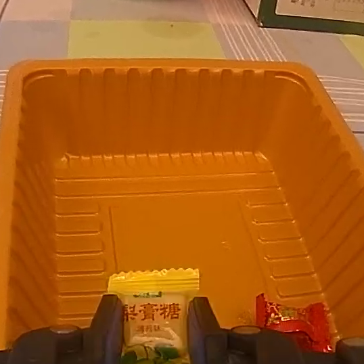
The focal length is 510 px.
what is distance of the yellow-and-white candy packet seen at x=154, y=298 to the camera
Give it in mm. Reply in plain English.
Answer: From where the picture was taken, the yellow-and-white candy packet seen at x=154, y=298 is about 154 millimetres away.
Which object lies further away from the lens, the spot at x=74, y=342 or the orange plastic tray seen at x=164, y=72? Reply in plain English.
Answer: Between the spot at x=74, y=342 and the orange plastic tray seen at x=164, y=72, the more distant from the lens is the orange plastic tray seen at x=164, y=72.
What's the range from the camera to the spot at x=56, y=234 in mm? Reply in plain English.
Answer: The estimated depth of the spot at x=56, y=234 from the camera is 304 millimetres.
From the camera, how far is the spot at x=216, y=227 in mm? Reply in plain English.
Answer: The spot at x=216, y=227 is at a depth of 326 millimetres.
